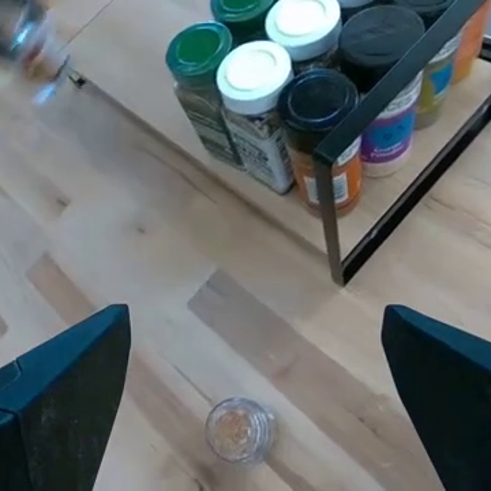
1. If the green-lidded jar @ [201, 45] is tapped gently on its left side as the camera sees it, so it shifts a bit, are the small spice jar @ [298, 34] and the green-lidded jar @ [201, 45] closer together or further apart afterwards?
closer together
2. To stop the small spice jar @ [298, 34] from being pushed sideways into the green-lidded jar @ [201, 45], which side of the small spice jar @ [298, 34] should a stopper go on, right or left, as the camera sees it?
left
